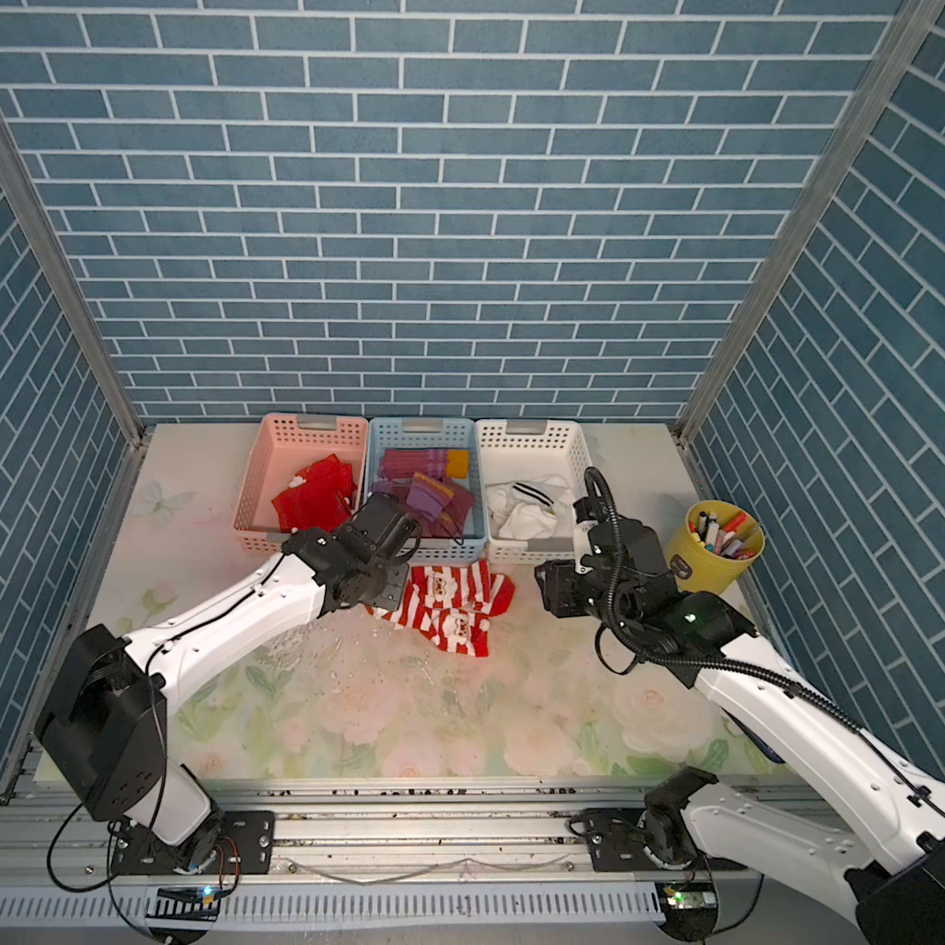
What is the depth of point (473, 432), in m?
1.122
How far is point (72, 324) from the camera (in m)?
1.030
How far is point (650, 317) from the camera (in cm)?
105.9
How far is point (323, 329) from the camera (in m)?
1.080
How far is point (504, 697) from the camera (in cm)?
87.7
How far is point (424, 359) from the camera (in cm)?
113.2
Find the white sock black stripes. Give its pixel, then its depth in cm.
(531, 513), 100.5 cm
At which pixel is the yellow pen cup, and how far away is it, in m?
(720, 540), 0.924 m
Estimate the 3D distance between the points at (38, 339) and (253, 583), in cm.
68.0
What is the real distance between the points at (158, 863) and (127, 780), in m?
0.404
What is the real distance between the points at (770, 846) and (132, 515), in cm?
104.8
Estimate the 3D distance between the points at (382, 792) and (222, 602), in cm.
47.6
